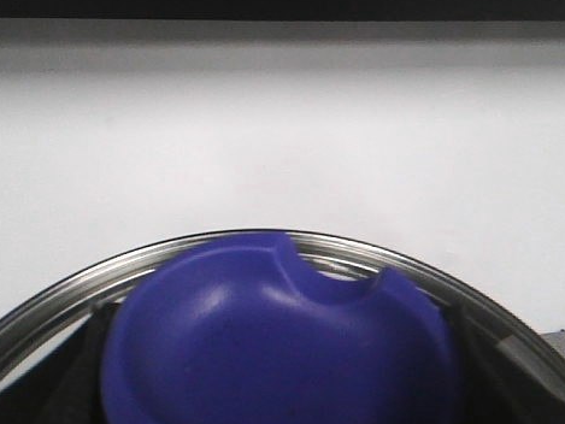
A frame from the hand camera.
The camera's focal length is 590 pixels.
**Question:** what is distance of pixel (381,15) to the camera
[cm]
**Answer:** The distance from the camera to pixel (381,15) is 32.2 cm.

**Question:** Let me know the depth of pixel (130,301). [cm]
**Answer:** Seen from the camera, pixel (130,301) lies at a depth of 10.0 cm.

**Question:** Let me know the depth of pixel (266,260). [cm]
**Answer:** Pixel (266,260) is at a depth of 10.9 cm.

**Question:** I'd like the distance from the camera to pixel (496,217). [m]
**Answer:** From the lens, pixel (496,217) is about 0.478 m away.

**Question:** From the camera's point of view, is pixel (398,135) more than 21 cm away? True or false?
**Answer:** True

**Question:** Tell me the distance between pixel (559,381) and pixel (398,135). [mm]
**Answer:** The distance from pixel (559,381) to pixel (398,135) is 247 mm.

